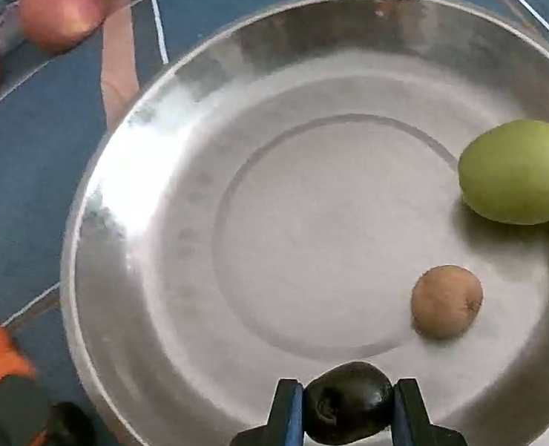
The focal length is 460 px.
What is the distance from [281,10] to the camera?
21.3 cm

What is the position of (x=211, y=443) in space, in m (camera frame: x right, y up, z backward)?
(-0.024, -0.076, -0.146)

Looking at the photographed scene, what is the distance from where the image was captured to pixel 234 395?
164 millimetres

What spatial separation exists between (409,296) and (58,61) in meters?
0.322

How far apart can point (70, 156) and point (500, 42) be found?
0.789 ft

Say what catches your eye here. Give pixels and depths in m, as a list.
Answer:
- small dark plum (348,402): 0.103 m
- green fruit (524,171): 0.136 m
- small brown fruit (446,301): 0.138 m

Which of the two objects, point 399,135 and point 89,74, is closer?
point 399,135

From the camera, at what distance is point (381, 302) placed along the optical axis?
0.165m

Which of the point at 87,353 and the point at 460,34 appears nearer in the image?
the point at 87,353

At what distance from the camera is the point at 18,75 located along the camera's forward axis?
0.349 meters

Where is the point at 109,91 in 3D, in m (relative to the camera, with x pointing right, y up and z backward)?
(-0.106, 0.084, -0.269)

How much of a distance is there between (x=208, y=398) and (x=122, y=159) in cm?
11.7

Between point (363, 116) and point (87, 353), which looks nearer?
point (87, 353)

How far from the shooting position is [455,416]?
0.135 m

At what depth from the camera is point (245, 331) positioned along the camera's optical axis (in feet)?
0.579

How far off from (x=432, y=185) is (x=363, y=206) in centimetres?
3.0

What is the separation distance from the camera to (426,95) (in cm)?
19.9

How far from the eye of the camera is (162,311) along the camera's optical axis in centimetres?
19.0
